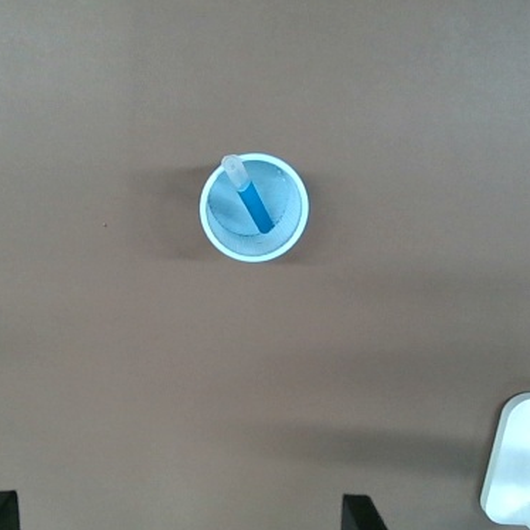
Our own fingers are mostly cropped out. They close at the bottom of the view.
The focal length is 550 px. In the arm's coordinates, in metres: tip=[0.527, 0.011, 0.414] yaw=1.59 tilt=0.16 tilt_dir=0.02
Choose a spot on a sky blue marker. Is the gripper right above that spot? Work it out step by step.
Sky blue marker: at (233, 163)
Going straight down, the gripper lands at: (206, 256)
Error right in the image ~ 0.024 m
Error up in the image ~ 0.094 m
Image right, in the arm's axes = (cos(yaw), sin(yaw)) = (cos(1.59), sin(1.59)) = (-0.019, 1.000)
Image up, in the arm's axes = (-sin(yaw), cos(yaw)) = (-1.000, -0.019)
Move = error right * image right + error up * image up = 0.024 * (-0.019, 1.000) + 0.094 * (-1.000, -0.019) = (-0.094, 0.022) m
New position = tip + move = (0.527, 0.011) + (-0.094, 0.022) = (0.433, 0.033) m
Distance to move = sqrt((-0.094)**2 + 0.022**2) = 0.097 m
Lined up (within 0.02 m)? 0.097 >= 0.02, so no
